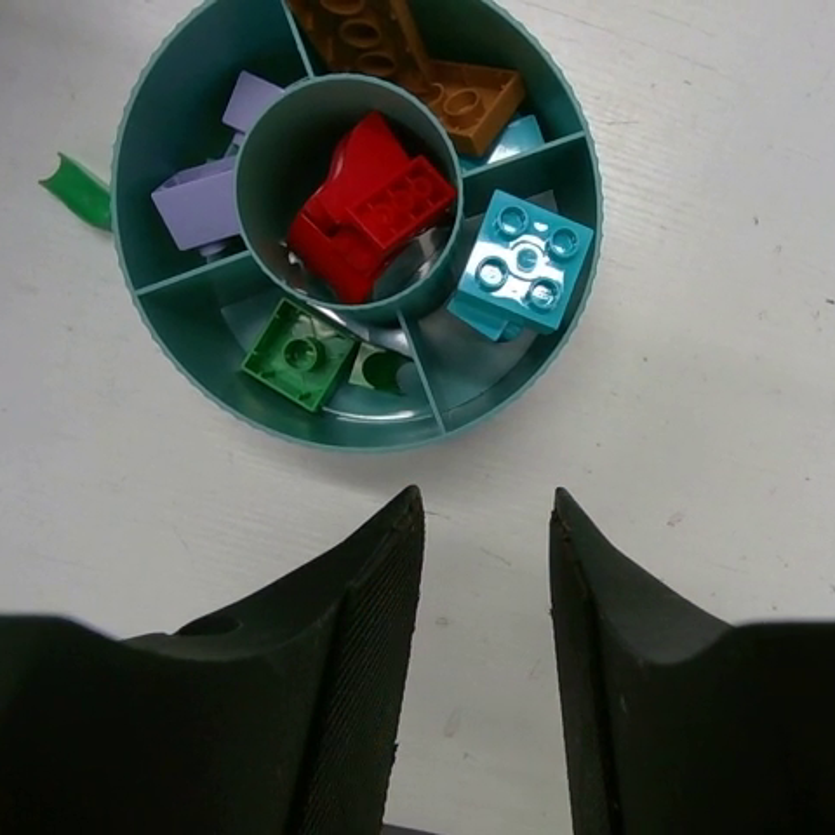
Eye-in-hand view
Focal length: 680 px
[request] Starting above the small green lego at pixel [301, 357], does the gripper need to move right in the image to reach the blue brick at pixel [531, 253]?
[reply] yes
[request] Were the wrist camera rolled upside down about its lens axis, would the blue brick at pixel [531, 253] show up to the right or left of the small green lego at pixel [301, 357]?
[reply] left
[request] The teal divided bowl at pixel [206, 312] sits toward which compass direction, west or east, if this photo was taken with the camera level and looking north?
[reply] west
